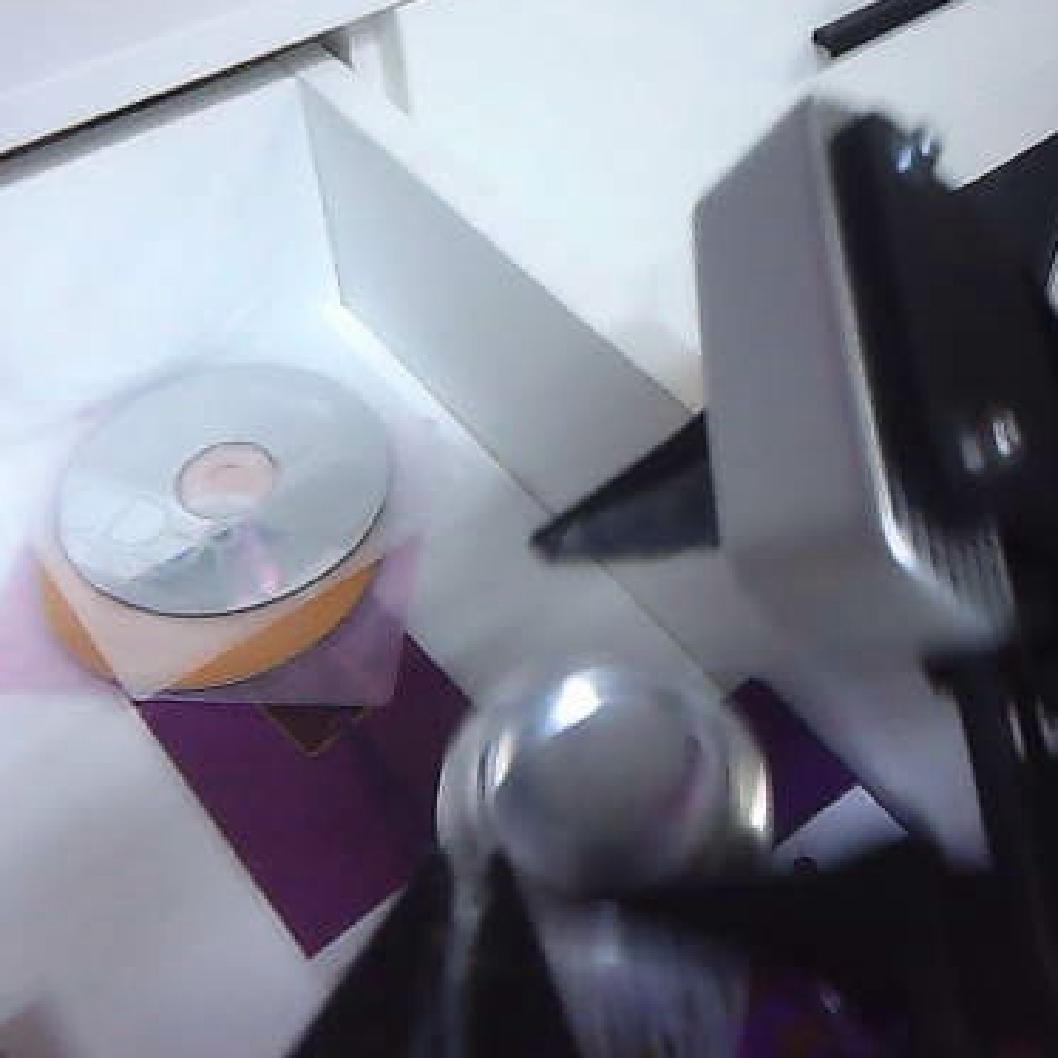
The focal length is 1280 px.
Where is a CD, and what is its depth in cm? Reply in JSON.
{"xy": [231, 483], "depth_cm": 47.1}
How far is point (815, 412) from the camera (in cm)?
15.4
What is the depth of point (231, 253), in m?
0.479
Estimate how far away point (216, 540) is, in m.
0.453
